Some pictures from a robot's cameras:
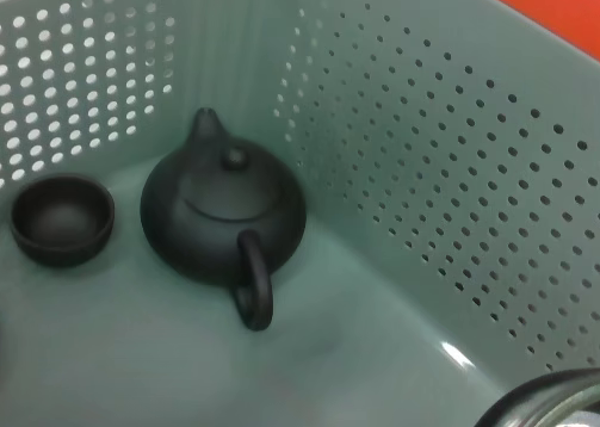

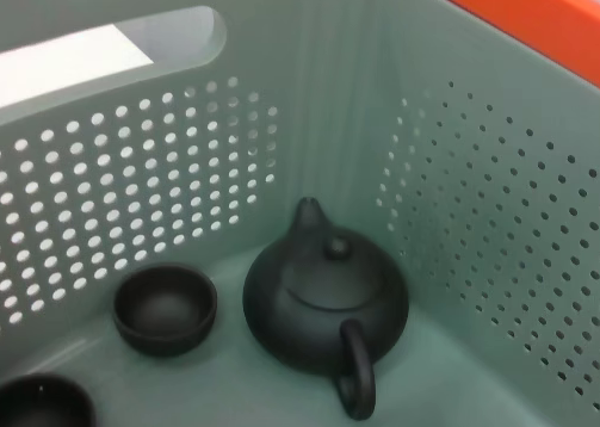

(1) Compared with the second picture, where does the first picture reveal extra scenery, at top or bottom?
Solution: bottom
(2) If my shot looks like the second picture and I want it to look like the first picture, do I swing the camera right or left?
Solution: right
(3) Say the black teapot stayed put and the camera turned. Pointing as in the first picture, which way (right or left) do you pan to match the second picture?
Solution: left
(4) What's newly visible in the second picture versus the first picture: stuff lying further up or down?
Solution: up
